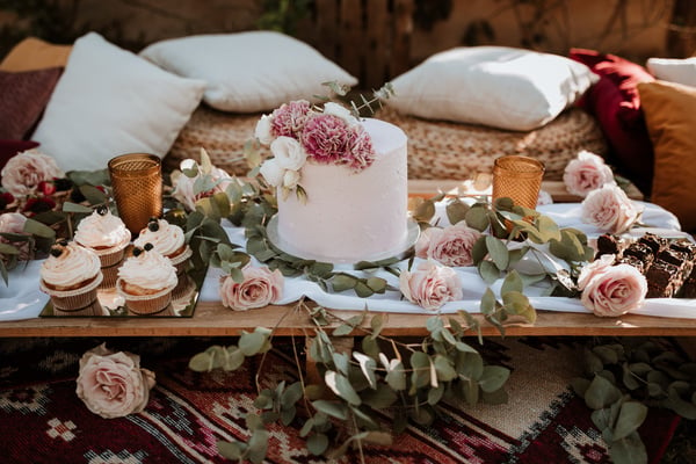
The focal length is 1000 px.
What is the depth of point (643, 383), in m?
1.395
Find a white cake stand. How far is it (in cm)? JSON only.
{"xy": [338, 261], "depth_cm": 136.9}
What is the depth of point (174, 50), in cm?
196.9
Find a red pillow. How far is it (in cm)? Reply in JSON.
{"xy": [621, 113], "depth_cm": 174.2}
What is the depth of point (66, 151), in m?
1.742
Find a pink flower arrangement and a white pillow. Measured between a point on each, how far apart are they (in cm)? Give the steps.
Pink flower arrangement: at (312, 140), depth ≈ 128.4 cm
White pillow: at (249, 69), depth ≈ 191.1 cm
Offset in the image plane ≈ 24.2 cm
Depth offset = 191.1 − 128.4 = 62.7 cm
Distance = √(offset in the image plane² + depth offset²) = √(24.2² + 62.7²) = 67.2 cm
